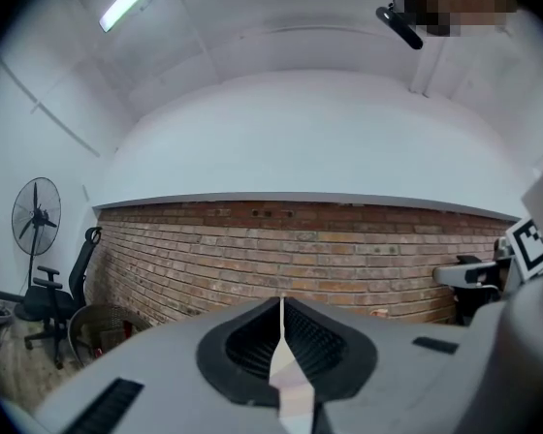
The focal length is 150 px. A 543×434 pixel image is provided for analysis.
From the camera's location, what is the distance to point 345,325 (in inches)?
2.24

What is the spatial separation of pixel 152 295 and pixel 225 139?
1.15m

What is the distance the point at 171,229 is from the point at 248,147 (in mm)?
747

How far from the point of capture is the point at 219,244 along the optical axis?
786mm

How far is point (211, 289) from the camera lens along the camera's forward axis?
0.70 meters

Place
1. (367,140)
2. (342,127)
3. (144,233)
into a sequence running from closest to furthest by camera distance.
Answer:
1. (367,140)
2. (342,127)
3. (144,233)

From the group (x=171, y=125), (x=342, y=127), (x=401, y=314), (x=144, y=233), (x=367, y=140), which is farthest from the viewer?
(x=171, y=125)

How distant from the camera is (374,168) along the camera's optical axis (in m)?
0.62

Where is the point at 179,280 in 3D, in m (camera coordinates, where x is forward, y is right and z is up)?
(0.749, -0.548, -0.371)

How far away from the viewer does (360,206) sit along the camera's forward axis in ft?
2.30

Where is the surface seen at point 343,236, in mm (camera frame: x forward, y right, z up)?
(665, 355, -97)

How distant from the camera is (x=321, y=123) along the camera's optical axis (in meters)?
0.80

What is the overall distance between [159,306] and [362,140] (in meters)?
1.58

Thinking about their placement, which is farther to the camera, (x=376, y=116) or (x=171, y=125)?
(x=171, y=125)

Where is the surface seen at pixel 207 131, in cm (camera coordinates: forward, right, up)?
(100.2, -49.4, 66.5)

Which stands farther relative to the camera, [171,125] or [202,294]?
[171,125]

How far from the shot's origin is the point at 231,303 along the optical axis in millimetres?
650

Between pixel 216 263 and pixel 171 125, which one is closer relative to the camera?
pixel 216 263

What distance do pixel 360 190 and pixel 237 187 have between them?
0.59m

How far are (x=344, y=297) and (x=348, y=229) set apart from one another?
1.091 ft

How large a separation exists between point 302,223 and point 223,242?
440mm

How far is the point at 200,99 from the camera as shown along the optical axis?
134.4 cm

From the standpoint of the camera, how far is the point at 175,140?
3.542 feet
